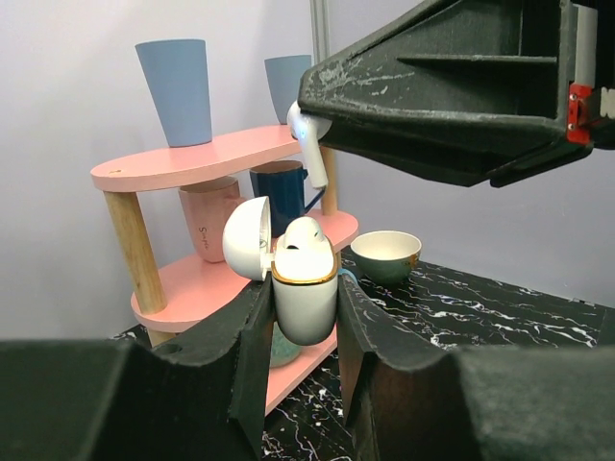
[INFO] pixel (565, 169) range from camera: 0.708 metres
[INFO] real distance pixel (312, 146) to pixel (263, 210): 0.031 metres
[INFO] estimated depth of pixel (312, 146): 0.125 metres
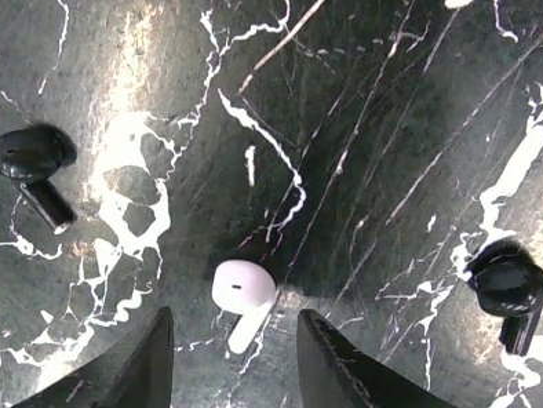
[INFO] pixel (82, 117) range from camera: 0.152 metres
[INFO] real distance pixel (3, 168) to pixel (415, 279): 0.120 metres
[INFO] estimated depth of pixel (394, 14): 0.137 metres
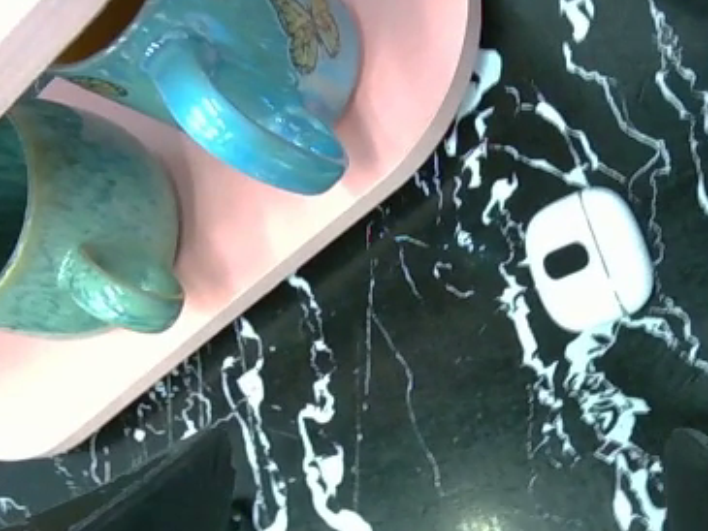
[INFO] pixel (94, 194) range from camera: 0.334 metres
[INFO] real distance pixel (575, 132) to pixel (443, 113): 0.057 metres
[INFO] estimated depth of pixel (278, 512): 0.371 metres
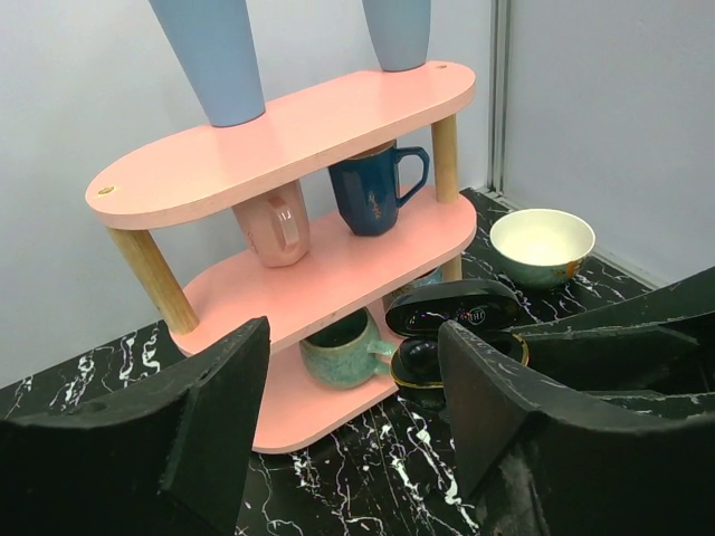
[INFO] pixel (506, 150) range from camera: 0.915 metres
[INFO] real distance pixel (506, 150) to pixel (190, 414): 0.946 metres
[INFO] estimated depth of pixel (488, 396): 0.096 metres
